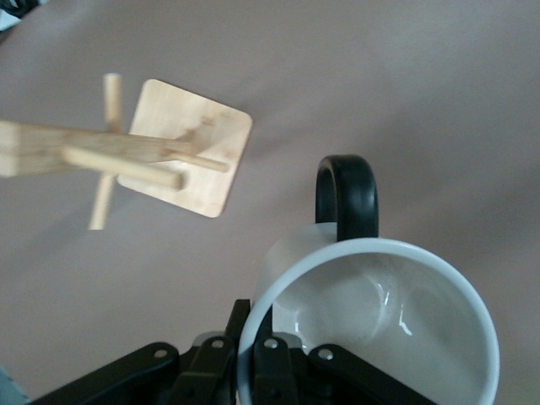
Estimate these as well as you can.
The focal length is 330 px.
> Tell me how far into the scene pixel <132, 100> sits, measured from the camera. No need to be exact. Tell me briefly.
Estimated at 19 in.
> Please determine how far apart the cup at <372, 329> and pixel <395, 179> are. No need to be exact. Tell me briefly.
About 14 in.
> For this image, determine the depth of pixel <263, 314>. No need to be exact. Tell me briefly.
About 5 in.
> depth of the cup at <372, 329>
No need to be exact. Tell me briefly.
About 7 in.
